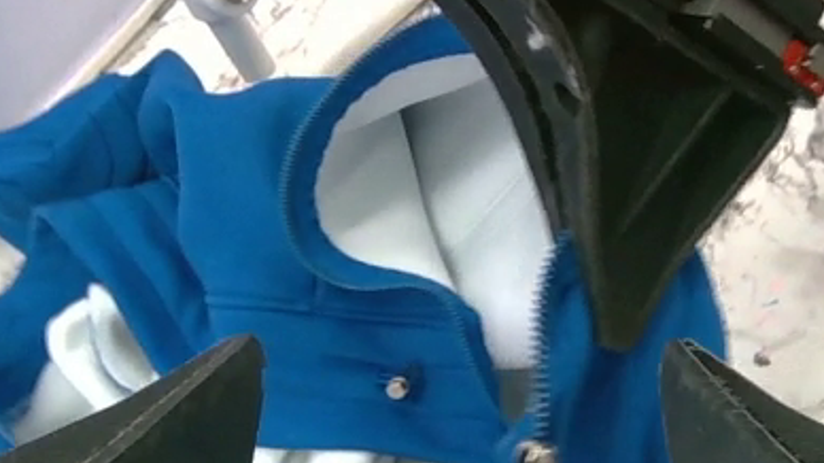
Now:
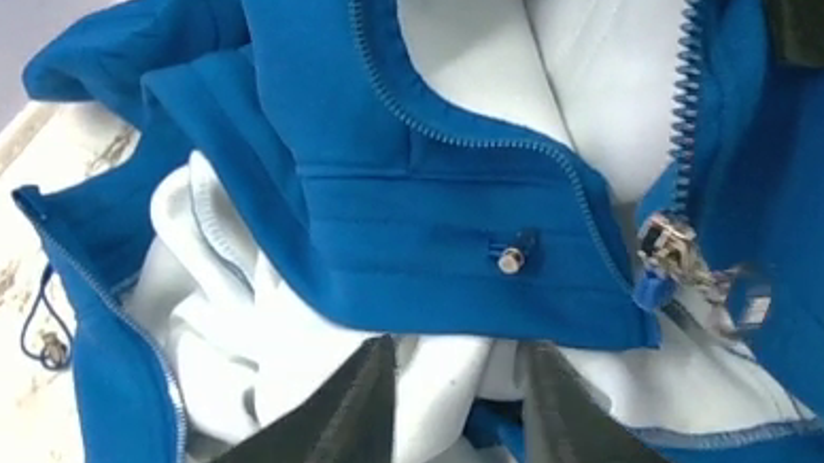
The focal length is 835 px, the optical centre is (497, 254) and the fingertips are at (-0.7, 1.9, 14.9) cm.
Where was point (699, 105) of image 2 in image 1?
[550, 363]
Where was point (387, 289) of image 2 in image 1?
[285, 409]
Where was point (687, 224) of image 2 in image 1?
[550, 443]
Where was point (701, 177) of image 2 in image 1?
[556, 412]
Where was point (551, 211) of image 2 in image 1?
[435, 348]
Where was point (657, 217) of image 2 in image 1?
[527, 441]
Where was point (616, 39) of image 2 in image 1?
[504, 242]
